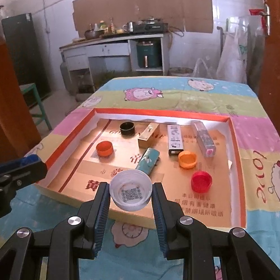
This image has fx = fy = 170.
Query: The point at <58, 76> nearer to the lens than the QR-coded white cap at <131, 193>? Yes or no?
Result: no
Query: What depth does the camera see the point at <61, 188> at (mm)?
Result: around 252 mm
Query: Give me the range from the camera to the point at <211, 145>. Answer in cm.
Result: around 26.6 cm
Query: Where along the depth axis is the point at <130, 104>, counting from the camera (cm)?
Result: around 46.1 cm
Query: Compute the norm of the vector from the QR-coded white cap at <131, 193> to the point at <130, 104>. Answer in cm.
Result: around 36.5 cm
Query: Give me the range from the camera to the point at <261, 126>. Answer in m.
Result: around 0.331 m
